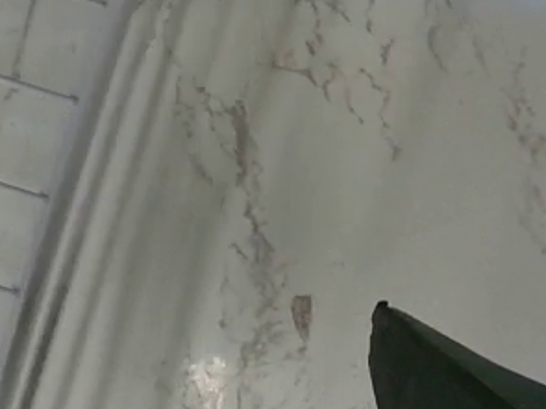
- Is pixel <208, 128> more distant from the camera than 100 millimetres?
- yes
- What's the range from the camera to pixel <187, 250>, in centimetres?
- Its depth is about 24 centimetres.
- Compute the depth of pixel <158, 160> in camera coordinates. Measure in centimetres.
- About 23 centimetres.
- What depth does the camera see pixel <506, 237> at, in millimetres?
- Roughly 257 millimetres from the viewpoint.
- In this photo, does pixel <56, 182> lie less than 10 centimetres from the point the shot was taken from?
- no
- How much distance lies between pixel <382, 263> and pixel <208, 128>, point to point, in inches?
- 3 inches or so.
